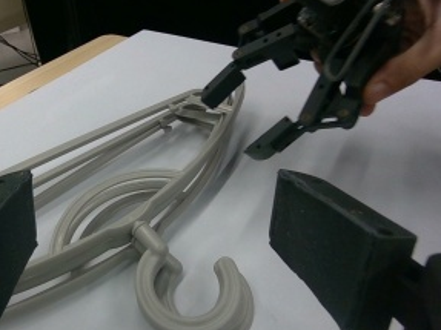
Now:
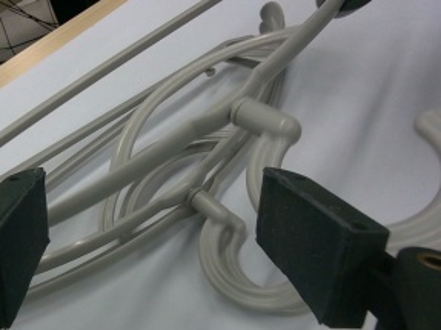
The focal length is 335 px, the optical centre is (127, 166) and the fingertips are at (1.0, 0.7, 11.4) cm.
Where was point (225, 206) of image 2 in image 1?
[166, 246]
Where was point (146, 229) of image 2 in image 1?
[97, 265]
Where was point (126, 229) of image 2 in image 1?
[79, 264]
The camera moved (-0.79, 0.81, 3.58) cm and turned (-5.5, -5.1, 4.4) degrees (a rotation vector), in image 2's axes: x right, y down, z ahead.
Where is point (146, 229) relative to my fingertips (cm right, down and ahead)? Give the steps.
Same point in image 1: (97, 265)
Lens distortion: small
Corrected for the turn = (97, 265) rotated by (5.5, 5.1, -4.4) degrees = (133, 231)
Shift in x = 133 - 146 = -13 px
Pixels from centre = 133 - 127 = 6 px
Depth = (focal length * move right - pixels from centre * move ahead) / shift = (335 * (-0.79) - 6 * 3.58) / (-13) = (-264.65 - 21.48) / (-13) = -286.13 / (-13) = 22.0 cm
Right of the camera = (x - centre x) * depth / focal length = (146 - 127) * 22.0 / 335 = 1.2 cm
Down from the camera = (y - centre y) * depth / focal length = (229 - 166) * 22.0 / 335 = 4.1 cm
From the fingertips = (right, down, depth) - fingertips = (1.2, 4.1, 22.0) - (1.0, 0.7, 11.4) = (0.2, 3.4, 10.6) cm
Between the fingers? no
